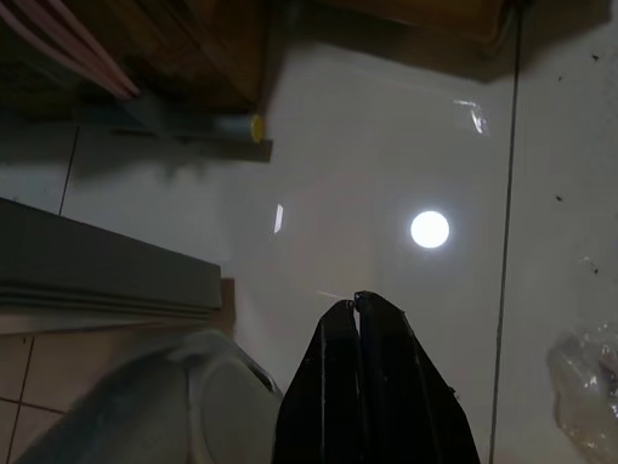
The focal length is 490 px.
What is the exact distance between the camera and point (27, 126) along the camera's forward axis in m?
0.76

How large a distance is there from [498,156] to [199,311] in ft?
1.25

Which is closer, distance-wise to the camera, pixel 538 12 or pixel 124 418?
pixel 124 418

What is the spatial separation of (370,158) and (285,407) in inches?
21.05

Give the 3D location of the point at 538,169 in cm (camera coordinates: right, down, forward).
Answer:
(26.1, -7.1, 55.1)

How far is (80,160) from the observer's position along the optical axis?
0.72 metres

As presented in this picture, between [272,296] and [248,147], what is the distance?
19.4 centimetres

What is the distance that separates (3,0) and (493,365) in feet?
1.79

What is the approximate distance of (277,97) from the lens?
0.63 m

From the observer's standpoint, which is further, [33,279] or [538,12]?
[538,12]

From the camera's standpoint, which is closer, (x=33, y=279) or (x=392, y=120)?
(x=33, y=279)

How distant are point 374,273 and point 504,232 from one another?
0.501ft

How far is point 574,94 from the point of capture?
0.55 metres

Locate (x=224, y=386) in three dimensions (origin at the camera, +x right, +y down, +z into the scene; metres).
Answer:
(-0.053, 0.096, 0.306)

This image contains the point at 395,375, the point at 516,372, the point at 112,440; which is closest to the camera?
the point at 395,375

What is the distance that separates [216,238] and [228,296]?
2.95 inches

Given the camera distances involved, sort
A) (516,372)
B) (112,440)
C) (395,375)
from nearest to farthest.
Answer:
(395,375)
(112,440)
(516,372)

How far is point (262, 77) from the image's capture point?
0.64 metres

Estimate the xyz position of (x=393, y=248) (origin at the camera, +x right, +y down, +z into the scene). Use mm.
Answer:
(99, 19, 569)

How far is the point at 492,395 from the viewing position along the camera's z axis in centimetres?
50.1

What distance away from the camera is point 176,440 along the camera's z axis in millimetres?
262

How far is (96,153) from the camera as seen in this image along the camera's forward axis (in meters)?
0.71

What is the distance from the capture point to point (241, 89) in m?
0.58
